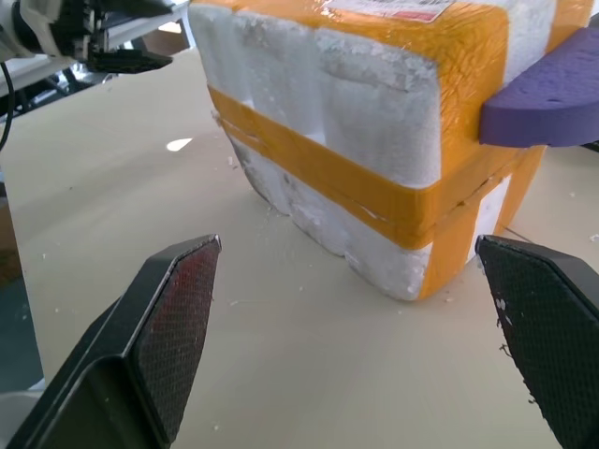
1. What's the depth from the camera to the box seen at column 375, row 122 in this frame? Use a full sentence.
The camera is separated from the box seen at column 375, row 122 by 17.7 centimeters.
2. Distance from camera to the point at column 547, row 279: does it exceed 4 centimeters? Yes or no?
yes
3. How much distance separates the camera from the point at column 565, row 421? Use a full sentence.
In camera coordinates, the point at column 565, row 421 has a depth of 6.7 centimeters.
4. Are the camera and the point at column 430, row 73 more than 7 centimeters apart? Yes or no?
yes
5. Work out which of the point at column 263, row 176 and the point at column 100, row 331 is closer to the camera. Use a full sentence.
The nearer to the camera, of the point at column 263, row 176 and the point at column 100, row 331, is the point at column 100, row 331.
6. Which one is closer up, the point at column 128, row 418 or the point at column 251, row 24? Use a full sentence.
When the point at column 128, row 418 and the point at column 251, row 24 are compared by distance to the camera, the closer is the point at column 128, row 418.
